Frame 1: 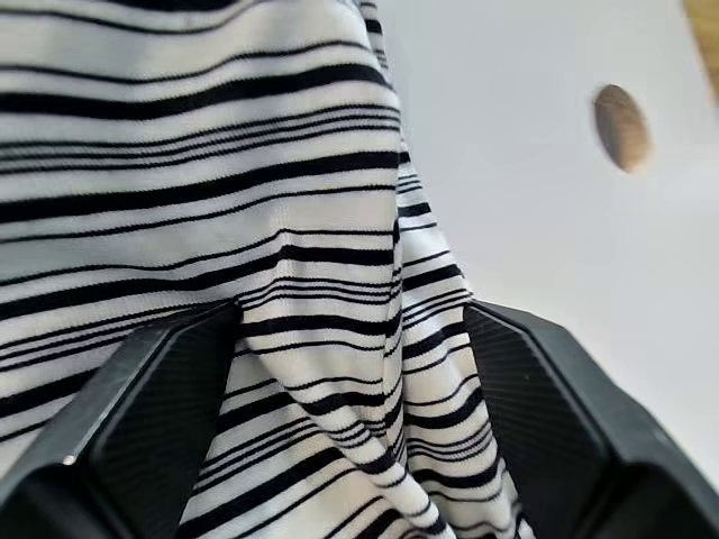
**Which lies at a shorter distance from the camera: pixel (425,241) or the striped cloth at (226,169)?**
striped cloth at (226,169)

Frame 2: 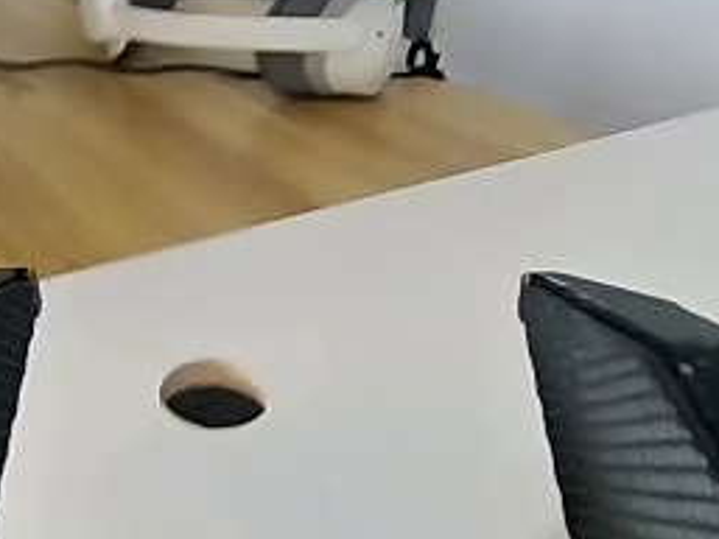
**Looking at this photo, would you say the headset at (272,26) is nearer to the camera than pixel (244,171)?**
no

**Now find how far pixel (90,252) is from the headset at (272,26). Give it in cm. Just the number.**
33.6

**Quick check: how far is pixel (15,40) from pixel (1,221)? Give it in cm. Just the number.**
37.5

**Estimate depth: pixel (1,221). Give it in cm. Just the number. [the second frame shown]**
48.5

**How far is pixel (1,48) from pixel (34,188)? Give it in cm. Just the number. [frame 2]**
29.6

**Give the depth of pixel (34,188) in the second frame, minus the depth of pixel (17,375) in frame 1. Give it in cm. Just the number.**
45.6

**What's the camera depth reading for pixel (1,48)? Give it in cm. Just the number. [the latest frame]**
75.4

